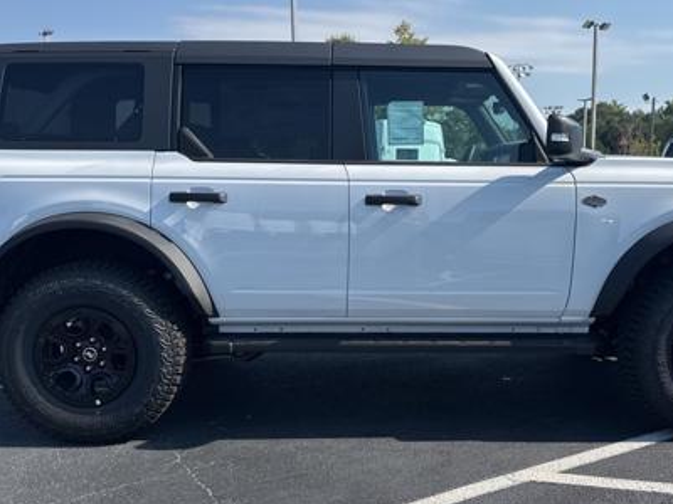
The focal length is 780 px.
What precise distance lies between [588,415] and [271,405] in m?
1.89

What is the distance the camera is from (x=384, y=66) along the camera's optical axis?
163 inches

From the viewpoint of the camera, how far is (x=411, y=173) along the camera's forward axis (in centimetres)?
398

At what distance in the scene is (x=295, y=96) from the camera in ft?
13.6

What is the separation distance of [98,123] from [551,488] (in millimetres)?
2899

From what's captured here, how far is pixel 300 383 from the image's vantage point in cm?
525

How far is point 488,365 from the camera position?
558cm

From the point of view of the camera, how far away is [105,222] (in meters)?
3.97

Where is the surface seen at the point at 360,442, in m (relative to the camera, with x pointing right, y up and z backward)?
(0.13, -1.01, -4.13)

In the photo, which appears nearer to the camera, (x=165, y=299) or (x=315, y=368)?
(x=165, y=299)

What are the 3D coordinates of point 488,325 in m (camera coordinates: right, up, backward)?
(0.81, -0.39, -4.11)

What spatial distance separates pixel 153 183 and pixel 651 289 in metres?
2.63

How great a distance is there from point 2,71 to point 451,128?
2.34 metres

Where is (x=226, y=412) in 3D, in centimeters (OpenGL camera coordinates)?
(-65, -96, -469)

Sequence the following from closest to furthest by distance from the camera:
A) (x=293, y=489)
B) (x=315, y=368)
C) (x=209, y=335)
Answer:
(x=293, y=489) → (x=209, y=335) → (x=315, y=368)

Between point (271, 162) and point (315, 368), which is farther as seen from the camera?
point (315, 368)

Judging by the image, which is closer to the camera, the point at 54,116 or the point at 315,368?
the point at 54,116

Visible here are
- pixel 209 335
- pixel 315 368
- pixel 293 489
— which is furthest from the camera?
pixel 315 368

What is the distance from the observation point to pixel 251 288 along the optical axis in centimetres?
406

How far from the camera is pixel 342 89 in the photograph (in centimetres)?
414

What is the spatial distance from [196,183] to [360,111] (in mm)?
930

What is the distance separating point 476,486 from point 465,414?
1043 millimetres

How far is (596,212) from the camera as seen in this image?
3933mm
